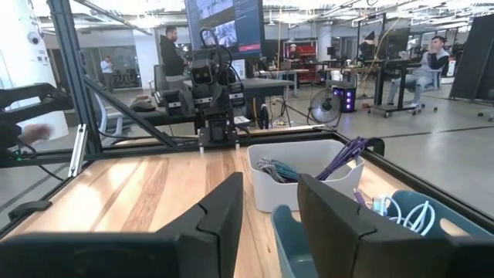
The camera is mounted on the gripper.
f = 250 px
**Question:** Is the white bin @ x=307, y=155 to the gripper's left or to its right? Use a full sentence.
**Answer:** To reach the white bin @ x=307, y=155, the hand has to go right.

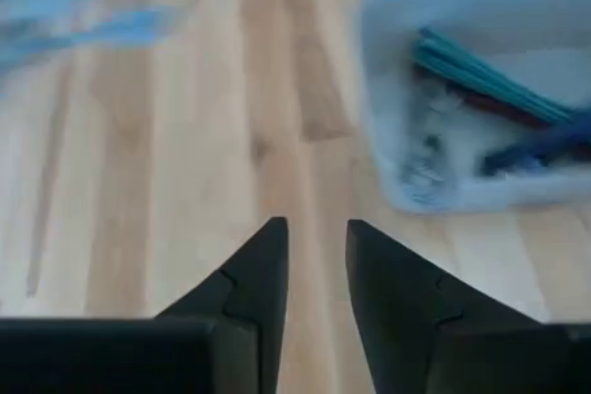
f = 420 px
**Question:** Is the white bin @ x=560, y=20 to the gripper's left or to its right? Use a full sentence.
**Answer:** To reach the white bin @ x=560, y=20, the hand has to go right.

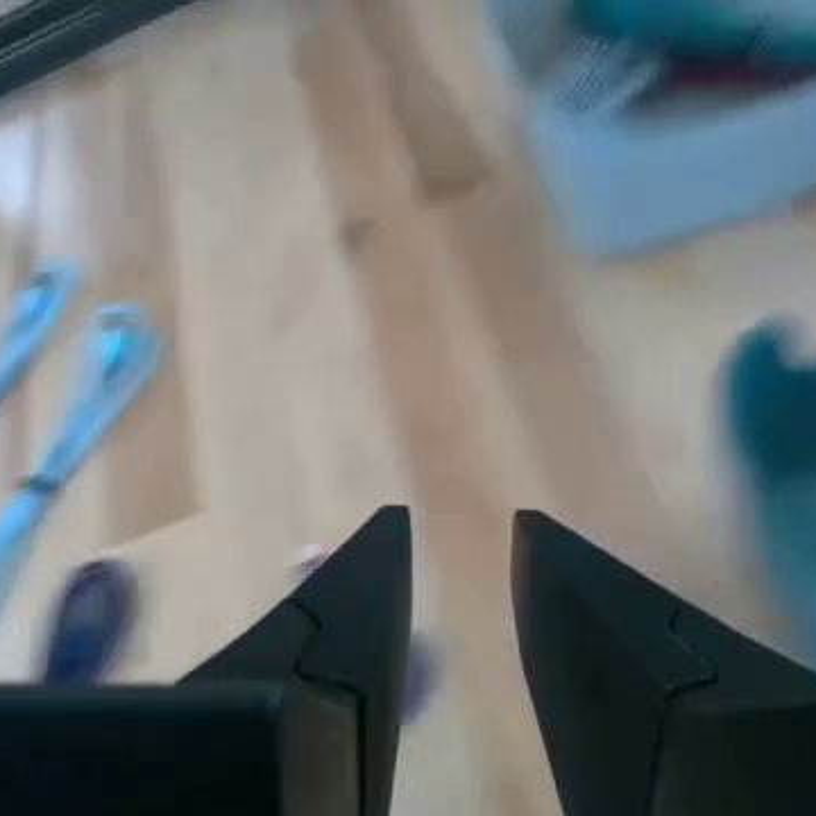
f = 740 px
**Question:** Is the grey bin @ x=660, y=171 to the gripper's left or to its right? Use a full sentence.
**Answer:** To reach the grey bin @ x=660, y=171, the hand has to go right.

